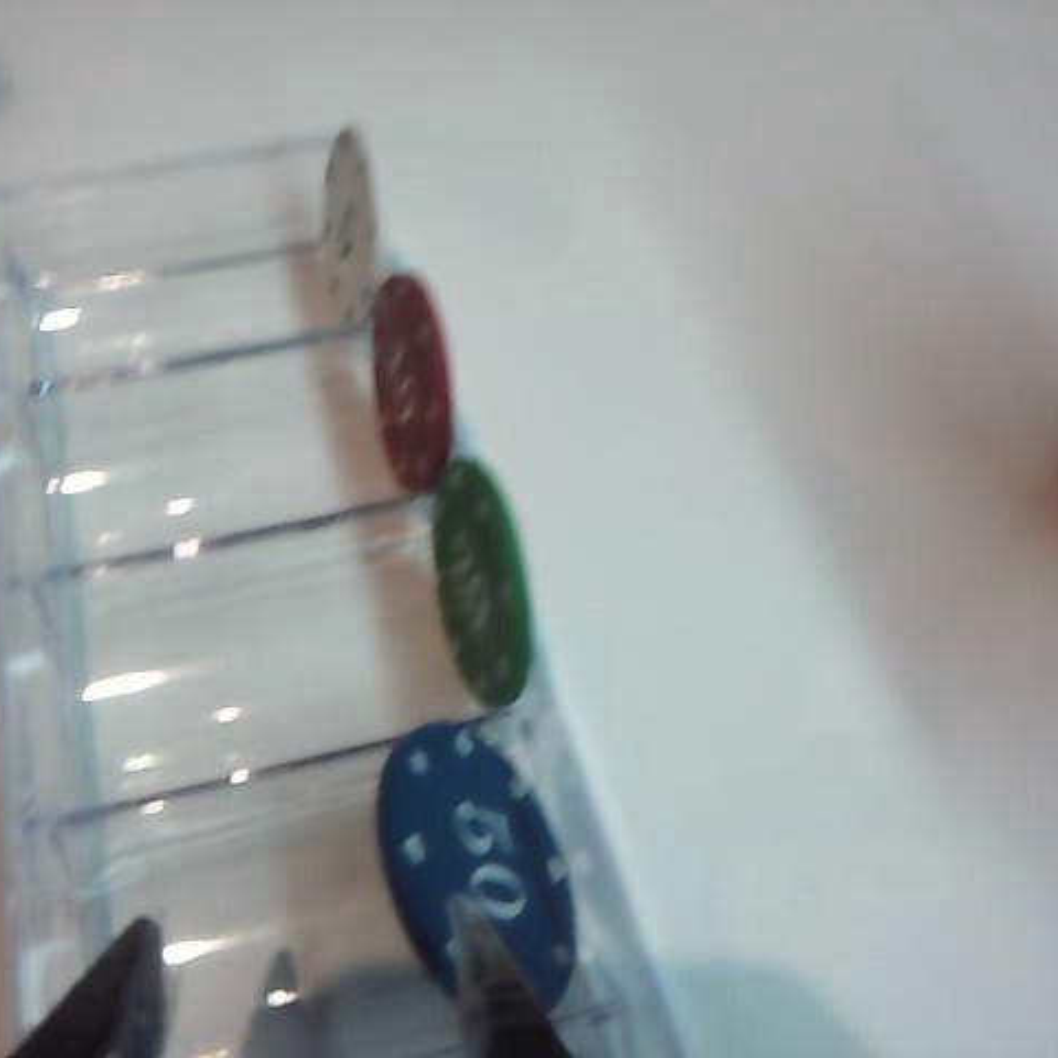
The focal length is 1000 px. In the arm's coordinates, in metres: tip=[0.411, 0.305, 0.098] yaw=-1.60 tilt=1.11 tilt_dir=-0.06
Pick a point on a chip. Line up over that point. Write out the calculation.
Chip: pixel (474, 862)
Where the gripper would land: (324, 993)
Offset right in the image ≈ 0.019 m
Offset up in the image ≈ 0.011 m
Image right, in the arm's axes = (cos(yaw), sin(yaw)) = (cos(-1.60), sin(-1.60)) = (-0.029, -1.000)
Image up, in the arm's axes = (-sin(yaw), cos(yaw)) = (1.000, -0.029)
Move = offset right × image right + offset up × image up = 0.019 × (-0.029, -1.000) + 0.011 × (1.000, -0.029) = (0.010, -0.019) m
Target = tip + move = (0.411, 0.305) + (0.010, -0.019) = (0.421, 0.286) m
Distance to move = √(0.010² + (-0.019)²) = 0.021 m
Lined up before moving (within 0.02 m)? 0.021 ≥ 0.02, so no
